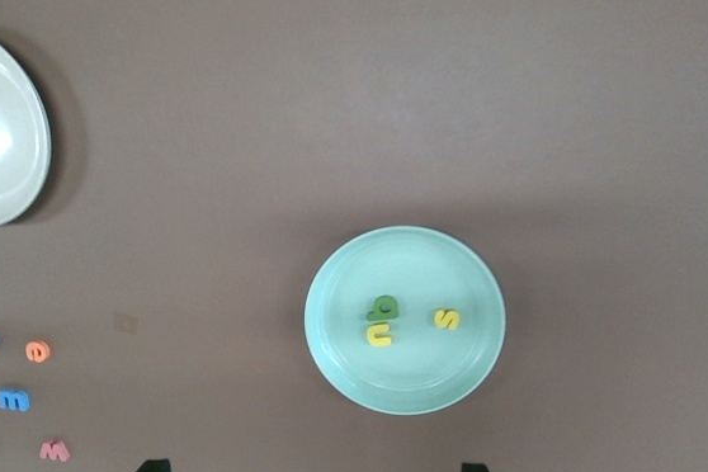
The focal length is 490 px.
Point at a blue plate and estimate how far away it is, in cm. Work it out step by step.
Pixel: (388, 344)
Opposite edges: (305, 320), (504, 320)
Size in pixels = 504 - 305 = 199 px
True size ≈ 19.9 cm
Distance = focal length * true size / size in pixels = 490 * 19.9 / 199 = 49.0 cm
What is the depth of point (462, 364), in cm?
51.0
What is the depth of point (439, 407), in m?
0.51
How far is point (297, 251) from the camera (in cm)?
51.1
